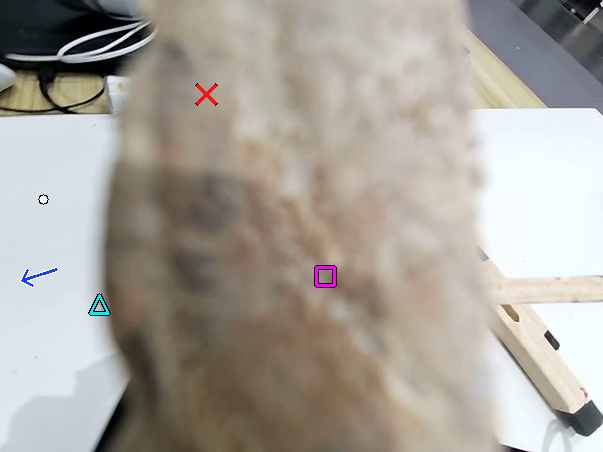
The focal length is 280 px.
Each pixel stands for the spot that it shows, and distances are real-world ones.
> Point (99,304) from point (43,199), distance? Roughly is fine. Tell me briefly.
Estimated: 12 cm.
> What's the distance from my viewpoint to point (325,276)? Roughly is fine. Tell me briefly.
7 cm, roughly.
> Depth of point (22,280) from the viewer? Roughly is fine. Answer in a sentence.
It's 22 cm away.
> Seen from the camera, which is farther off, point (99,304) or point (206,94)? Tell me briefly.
Point (99,304), I'd say.
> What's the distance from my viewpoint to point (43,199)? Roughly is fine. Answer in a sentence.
It's roughly 25 cm from the lens.
